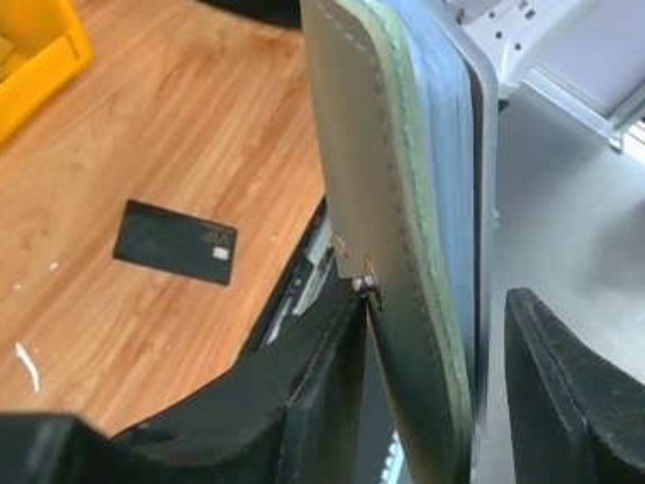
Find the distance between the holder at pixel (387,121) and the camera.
0.089 m

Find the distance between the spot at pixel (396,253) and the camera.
0.106 m

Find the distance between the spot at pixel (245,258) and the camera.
0.591 m

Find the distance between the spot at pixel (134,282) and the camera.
0.544 m

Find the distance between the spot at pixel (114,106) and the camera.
0.615 m

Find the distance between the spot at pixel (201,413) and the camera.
0.086 m

